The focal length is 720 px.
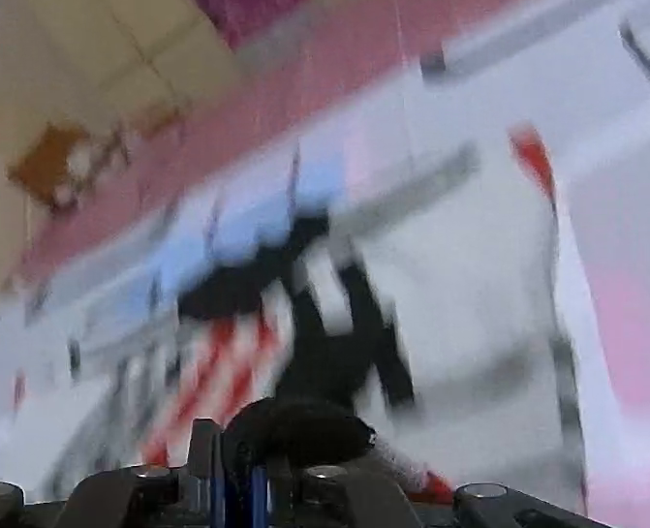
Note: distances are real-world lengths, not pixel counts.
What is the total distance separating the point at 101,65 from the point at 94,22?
0.598 ft

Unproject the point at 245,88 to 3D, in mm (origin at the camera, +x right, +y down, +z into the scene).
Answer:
(-242, -548, 2208)

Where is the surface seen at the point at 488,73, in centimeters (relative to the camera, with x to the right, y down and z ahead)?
(15.1, -17.1, 63.1)

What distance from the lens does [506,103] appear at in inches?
22.36

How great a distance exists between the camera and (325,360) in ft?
1.46

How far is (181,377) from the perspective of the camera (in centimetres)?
53.4

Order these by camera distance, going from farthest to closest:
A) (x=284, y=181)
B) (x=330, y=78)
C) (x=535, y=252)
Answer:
1. (x=330, y=78)
2. (x=284, y=181)
3. (x=535, y=252)

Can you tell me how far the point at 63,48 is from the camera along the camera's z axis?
2718 millimetres

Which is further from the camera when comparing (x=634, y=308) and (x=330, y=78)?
(x=330, y=78)

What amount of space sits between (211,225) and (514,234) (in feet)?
1.29

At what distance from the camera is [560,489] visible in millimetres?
279

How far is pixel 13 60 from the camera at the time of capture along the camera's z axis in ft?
7.88

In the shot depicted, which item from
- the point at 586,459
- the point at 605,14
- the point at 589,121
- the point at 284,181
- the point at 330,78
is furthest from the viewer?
the point at 330,78

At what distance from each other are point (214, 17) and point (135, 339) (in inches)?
89.81

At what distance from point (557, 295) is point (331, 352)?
14.8cm

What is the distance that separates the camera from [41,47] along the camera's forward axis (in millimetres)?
2586

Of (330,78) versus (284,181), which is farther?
(330,78)

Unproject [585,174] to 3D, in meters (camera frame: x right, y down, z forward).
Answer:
(0.166, -0.056, 0.436)

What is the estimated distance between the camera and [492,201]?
1.550ft

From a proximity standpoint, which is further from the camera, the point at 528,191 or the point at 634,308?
the point at 528,191

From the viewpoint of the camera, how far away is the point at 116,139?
91.59 inches

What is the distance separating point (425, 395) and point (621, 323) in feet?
0.35

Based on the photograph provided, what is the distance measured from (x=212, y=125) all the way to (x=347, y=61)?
1.909 feet
